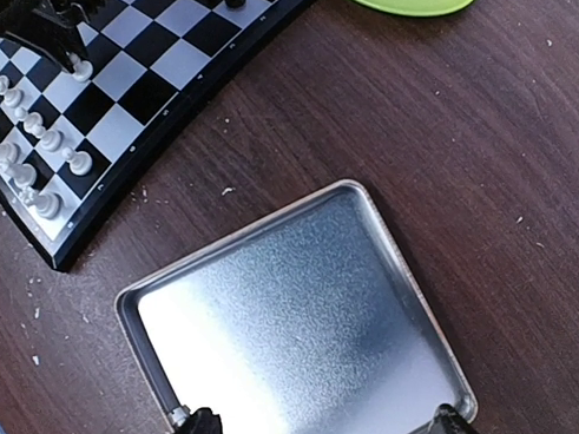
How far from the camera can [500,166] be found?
0.820ft

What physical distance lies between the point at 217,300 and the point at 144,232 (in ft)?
0.211

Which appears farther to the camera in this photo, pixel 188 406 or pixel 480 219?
pixel 480 219

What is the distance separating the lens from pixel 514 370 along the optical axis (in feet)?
0.718

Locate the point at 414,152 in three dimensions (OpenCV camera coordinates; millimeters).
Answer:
(82, -42, 253)

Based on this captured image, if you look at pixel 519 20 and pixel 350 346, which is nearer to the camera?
pixel 350 346

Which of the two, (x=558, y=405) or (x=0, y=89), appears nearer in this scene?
(x=558, y=405)

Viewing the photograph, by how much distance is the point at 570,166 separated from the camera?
0.817ft

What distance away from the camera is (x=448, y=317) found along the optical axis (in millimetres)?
229

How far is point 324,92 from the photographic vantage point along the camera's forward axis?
0.866ft

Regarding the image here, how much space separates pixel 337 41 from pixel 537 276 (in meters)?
0.219

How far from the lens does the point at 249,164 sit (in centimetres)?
25.3

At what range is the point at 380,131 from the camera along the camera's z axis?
25.7 centimetres

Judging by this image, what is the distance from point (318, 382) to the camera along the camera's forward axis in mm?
221

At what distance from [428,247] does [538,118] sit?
140 mm

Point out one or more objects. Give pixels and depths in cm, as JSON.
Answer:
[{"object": "dark brown wooden table", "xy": [548, 169], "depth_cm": 24.9}, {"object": "tray", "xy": [301, 323], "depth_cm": 22.9}]

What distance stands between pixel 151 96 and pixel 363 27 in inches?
6.41

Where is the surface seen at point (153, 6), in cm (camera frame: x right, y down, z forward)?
(-10.6, -16.0, 26.7)
